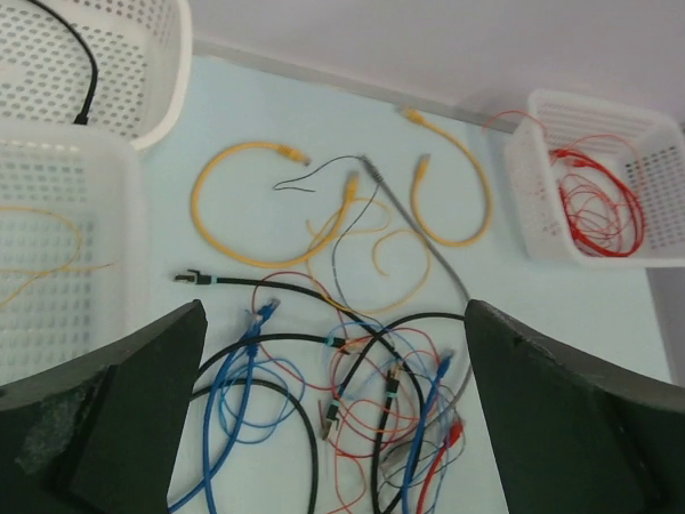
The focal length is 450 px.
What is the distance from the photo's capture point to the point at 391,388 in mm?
514

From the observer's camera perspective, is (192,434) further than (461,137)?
No

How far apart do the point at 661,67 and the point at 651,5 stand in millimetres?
142

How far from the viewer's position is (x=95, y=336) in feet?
1.369

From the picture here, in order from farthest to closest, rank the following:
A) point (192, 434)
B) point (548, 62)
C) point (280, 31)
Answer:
point (548, 62), point (280, 31), point (192, 434)

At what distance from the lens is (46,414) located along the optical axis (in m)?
0.068

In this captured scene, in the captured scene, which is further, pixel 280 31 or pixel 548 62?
pixel 548 62

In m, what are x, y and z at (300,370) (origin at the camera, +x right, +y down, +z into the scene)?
(-0.046, 0.125, 0.489)

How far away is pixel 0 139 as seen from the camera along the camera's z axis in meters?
0.360

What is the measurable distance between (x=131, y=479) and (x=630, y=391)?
100 millimetres

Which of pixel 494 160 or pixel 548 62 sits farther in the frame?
pixel 494 160

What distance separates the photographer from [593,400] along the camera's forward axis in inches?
2.94

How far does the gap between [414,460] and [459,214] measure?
337 mm

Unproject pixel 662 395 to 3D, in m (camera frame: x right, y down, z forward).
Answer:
(0.052, 0.023, 0.072)

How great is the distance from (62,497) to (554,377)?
91 mm

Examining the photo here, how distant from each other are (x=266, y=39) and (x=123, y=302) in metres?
0.397

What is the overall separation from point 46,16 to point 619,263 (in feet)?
2.489

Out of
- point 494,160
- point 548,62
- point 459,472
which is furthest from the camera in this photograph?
point 494,160

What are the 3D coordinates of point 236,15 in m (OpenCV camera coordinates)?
(-0.129, -0.295, 0.542)

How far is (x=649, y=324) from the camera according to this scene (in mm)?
734

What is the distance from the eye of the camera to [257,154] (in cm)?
54.8

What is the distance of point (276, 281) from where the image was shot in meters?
0.510

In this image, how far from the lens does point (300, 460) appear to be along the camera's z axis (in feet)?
1.516
